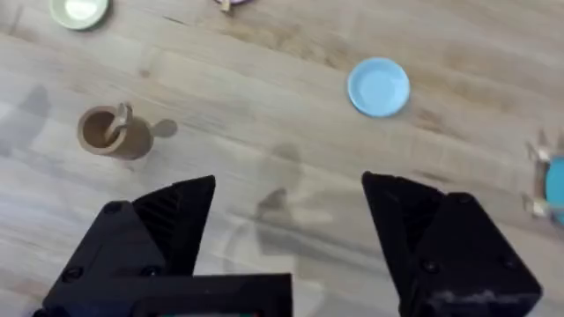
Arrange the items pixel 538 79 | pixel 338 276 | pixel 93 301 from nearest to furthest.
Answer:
pixel 93 301, pixel 338 276, pixel 538 79

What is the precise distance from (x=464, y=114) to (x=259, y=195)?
0.287 metres

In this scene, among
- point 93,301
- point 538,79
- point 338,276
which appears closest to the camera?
point 93,301

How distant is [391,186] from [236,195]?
0.265 meters

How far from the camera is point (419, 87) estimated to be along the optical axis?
1.395ft

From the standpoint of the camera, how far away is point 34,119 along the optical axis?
1.421ft

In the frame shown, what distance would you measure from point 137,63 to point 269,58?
179 millimetres

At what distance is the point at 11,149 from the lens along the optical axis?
429 mm

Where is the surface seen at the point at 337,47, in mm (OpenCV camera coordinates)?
(69, -143, 434)

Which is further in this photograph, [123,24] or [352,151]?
[123,24]

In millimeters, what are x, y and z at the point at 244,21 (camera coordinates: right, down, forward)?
(-57, -182, 442)

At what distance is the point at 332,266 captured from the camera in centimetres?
39.9

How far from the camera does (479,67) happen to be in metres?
0.427

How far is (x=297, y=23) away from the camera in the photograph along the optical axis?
1.445 feet

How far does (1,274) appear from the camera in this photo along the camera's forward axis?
40.8cm

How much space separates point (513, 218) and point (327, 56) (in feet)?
1.027

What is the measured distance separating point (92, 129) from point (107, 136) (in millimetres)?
21

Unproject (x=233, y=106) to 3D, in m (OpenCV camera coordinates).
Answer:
(-0.070, -0.062, 0.427)

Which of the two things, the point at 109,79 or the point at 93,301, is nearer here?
the point at 93,301

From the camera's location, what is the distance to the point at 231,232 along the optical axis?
1.336 ft

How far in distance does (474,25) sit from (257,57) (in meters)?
0.296

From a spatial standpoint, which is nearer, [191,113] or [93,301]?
[93,301]

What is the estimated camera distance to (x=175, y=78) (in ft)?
1.426
